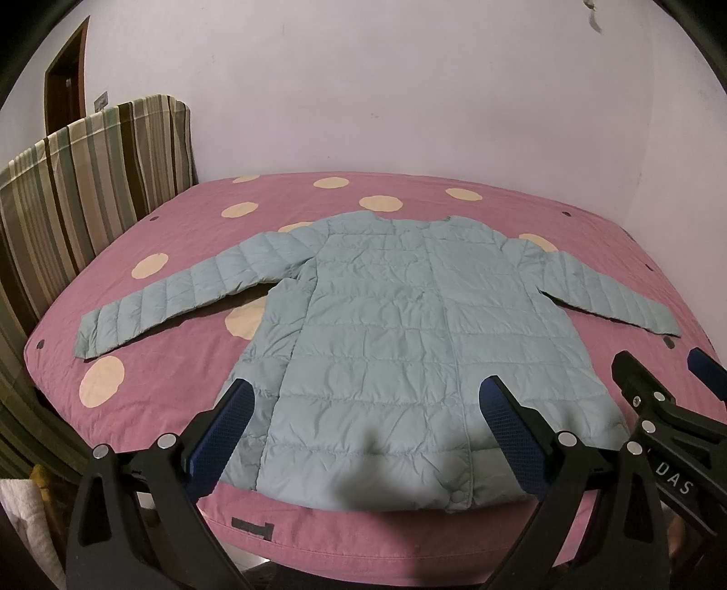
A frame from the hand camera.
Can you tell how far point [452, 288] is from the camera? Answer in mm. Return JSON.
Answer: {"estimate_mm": 410}
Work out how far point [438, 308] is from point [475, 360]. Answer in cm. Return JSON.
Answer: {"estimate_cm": 10}
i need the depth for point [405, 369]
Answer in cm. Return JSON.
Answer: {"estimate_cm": 29}
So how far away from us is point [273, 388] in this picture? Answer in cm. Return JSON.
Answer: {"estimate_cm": 27}
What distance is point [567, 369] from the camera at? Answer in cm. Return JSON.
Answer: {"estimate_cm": 29}
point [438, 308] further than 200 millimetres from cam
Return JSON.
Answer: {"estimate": true}
